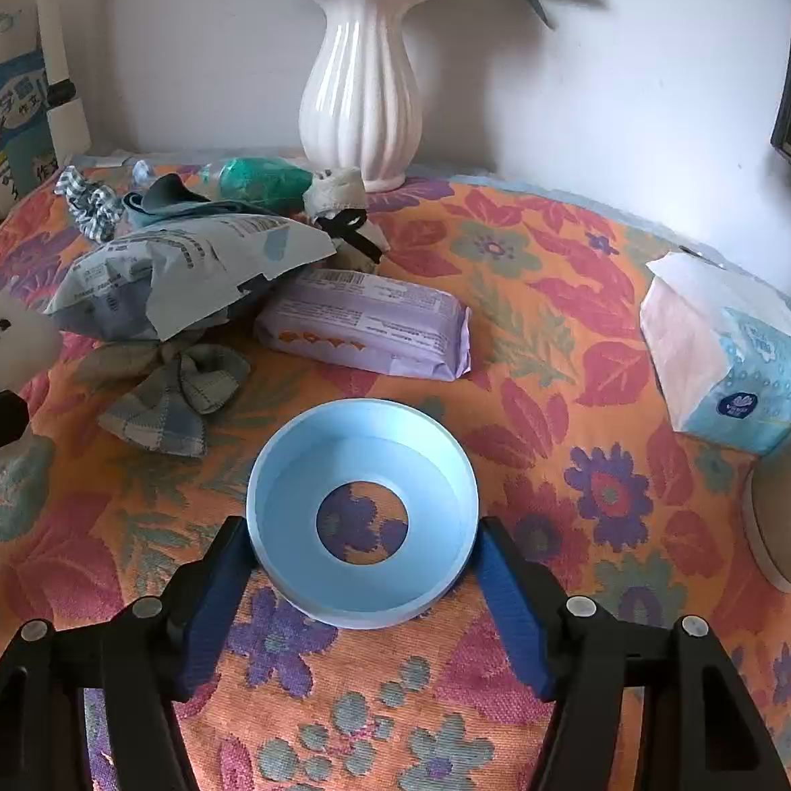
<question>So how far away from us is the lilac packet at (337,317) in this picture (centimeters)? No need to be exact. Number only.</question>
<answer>16</answer>
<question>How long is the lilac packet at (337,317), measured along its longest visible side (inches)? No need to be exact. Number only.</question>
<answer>3</answer>
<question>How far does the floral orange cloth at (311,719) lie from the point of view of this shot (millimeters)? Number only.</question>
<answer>88</answer>
